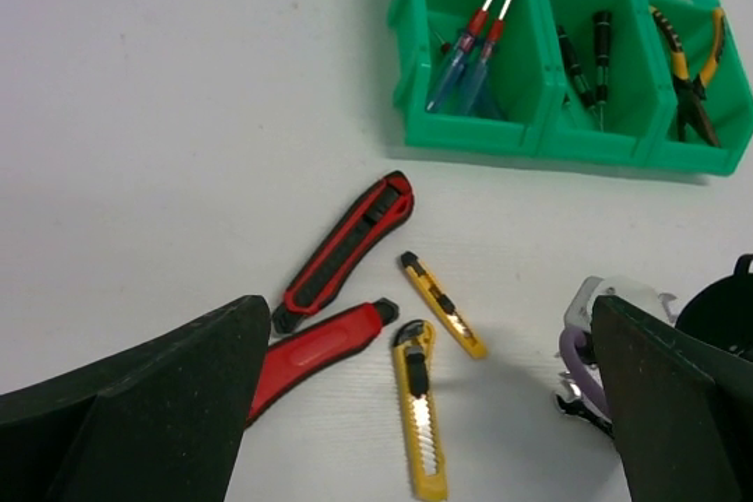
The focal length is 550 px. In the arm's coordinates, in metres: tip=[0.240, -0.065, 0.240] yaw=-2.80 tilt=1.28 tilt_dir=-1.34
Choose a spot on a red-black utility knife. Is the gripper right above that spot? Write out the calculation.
Red-black utility knife: pixel (383, 207)
Going straight down, the gripper lands at: (314, 400)
Offset right in the picture ≈ 0.037 m
Offset up in the picture ≈ 0.144 m
Picture right, in the arm's axes = (cos(yaw), sin(yaw)) = (cos(-2.80), sin(-2.80)) = (-0.942, -0.335)
Picture up, in the arm's axes = (-sin(yaw), cos(yaw)) = (0.335, -0.942)
Move = offset right × picture right + offset up × picture up = 0.037 × (-0.942, -0.335) + 0.144 × (0.335, -0.942) = (0.013, -0.148) m
Goal = tip + move = (0.240, -0.065) + (0.013, -0.148) = (0.253, -0.213) m
Length of the move = √(0.013² + (-0.148)²) = 0.149 m
Lined up (within 0.02 m)? 0.149 ≥ 0.02, so no
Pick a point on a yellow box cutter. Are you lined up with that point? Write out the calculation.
Yellow box cutter: pixel (423, 281)
Going straight down, the gripper lands at: (314, 400)
Offset right in the picture ≈ 0.075 m
Offset up in the picture ≈ 0.092 m
Picture right, in the arm's axes = (cos(yaw), sin(yaw)) = (cos(-2.80), sin(-2.80)) = (-0.942, -0.335)
Picture up, in the arm's axes = (-sin(yaw), cos(yaw)) = (0.335, -0.942)
Move = offset right × picture right + offset up × picture up = 0.075 × (-0.942, -0.335) + 0.092 × (0.335, -0.942) = (-0.040, -0.112) m
Goal = tip + move = (0.240, -0.065) + (-0.040, -0.112) = (0.200, -0.177) m
Length of the move = √((-0.040)² + (-0.112)²) = 0.119 m
Lined up (within 0.02 m)? 0.119 ≥ 0.02, so no
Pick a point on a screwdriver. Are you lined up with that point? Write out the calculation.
Screwdriver: pixel (464, 46)
Going straight down, the gripper lands at: (314, 400)
Offset right in the picture ≈ 0.098 m
Offset up in the picture ≈ 0.299 m
Picture right, in the arm's axes = (cos(yaw), sin(yaw)) = (cos(-2.80), sin(-2.80)) = (-0.942, -0.335)
Picture up, in the arm's axes = (-sin(yaw), cos(yaw)) = (0.335, -0.942)
Move = offset right × picture right + offset up × picture up = 0.098 × (-0.942, -0.335) + 0.299 × (0.335, -0.942) = (0.008, -0.314) m
Goal = tip + move = (0.240, -0.065) + (0.008, -0.314) = (0.248, -0.379) m
Length of the move = √(0.008² + (-0.314)²) = 0.314 m
Lined up (within 0.02 m)? 0.314 ≥ 0.02, so no
